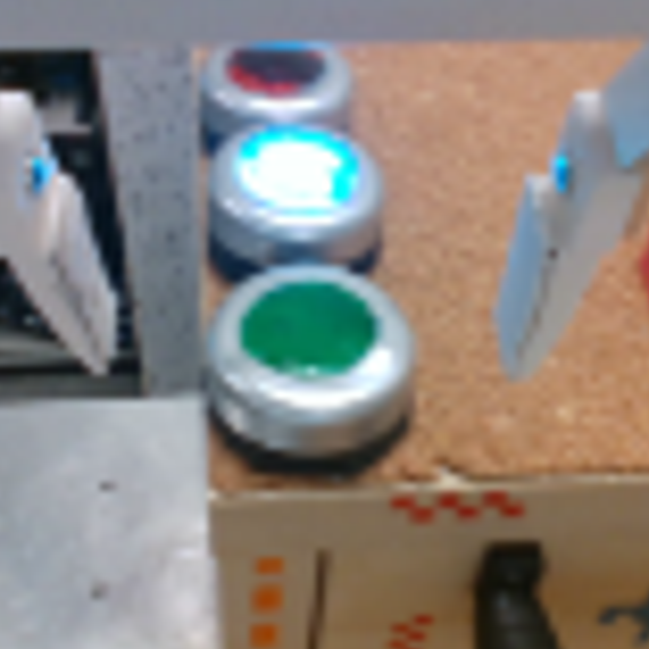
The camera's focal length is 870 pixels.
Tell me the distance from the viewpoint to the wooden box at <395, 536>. 12.3 inches
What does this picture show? A robot gripper's two pale fingers are open above a row of round silver-rimmed objects on a brown, cork-like surface.
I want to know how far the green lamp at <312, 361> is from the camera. 10.7 inches
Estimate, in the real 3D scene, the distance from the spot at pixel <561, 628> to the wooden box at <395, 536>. 4.8 inches
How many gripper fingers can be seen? Two
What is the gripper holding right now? Nothing
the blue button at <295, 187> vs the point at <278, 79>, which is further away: the point at <278, 79>
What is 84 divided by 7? 84 divided by 7 is 12.
